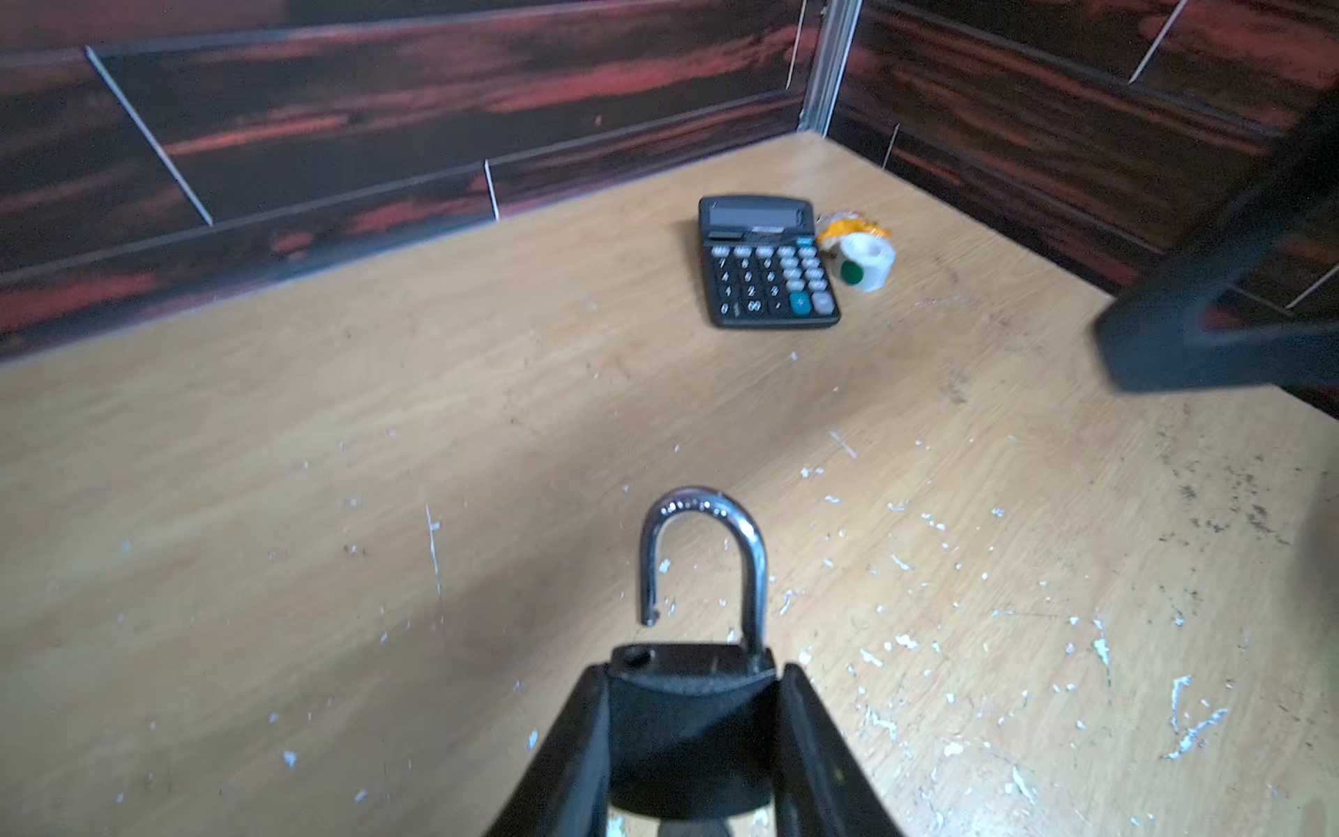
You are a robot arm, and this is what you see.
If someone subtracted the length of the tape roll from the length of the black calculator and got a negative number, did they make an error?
yes
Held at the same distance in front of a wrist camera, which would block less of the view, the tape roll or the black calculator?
the tape roll
